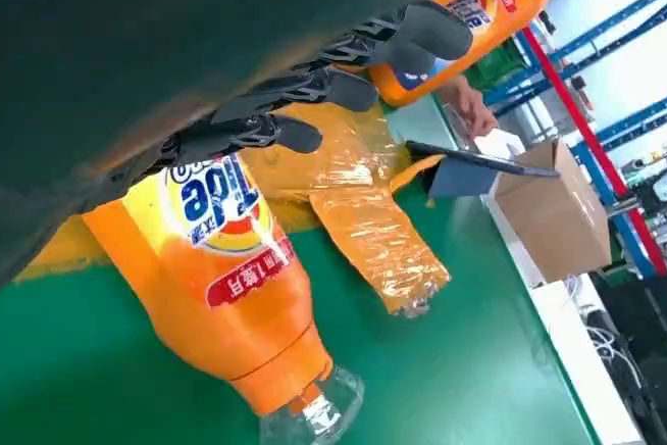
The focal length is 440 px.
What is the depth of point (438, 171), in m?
0.526
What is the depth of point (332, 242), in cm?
36.8
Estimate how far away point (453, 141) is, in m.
0.671
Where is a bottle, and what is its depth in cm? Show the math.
Pixel: (192, 238)
Edge pixels: (173, 351), (303, 270)
Span in the image = sqrt((303 - 173)^2 + (351 - 270)^2) = 153 px
Physical span ≈ 7.2 cm
Depth = focal length * physical span / span in the image = 440 * 7.2 / 153 = 20.7 cm
